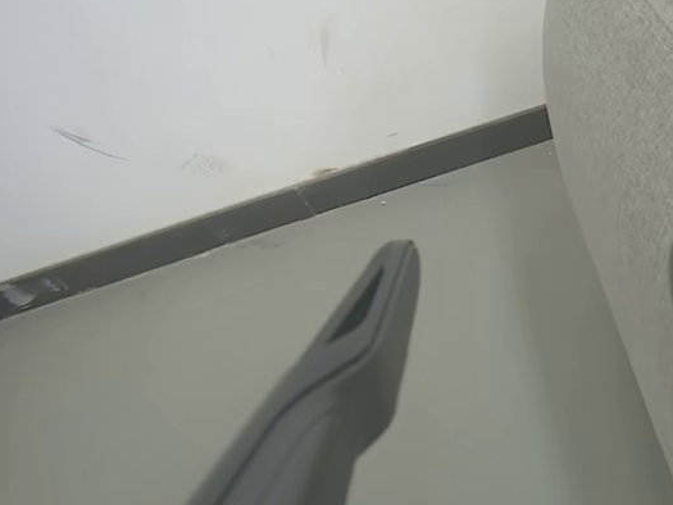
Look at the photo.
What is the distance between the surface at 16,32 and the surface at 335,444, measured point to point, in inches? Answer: ~25.9 inches
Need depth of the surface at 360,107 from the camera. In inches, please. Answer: ~26.7 inches
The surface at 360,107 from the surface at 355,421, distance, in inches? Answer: ~24.2 inches
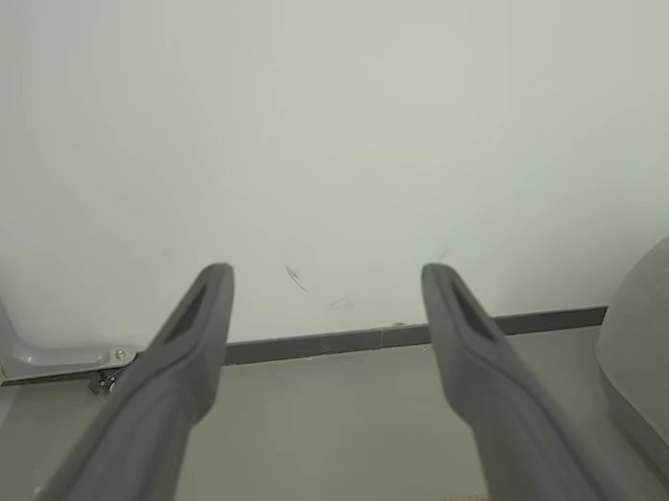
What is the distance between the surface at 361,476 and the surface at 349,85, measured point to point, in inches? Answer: ~22.1 inches
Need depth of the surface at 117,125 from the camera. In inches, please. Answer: ~26.0 inches
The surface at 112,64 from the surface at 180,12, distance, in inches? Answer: ~4.6 inches
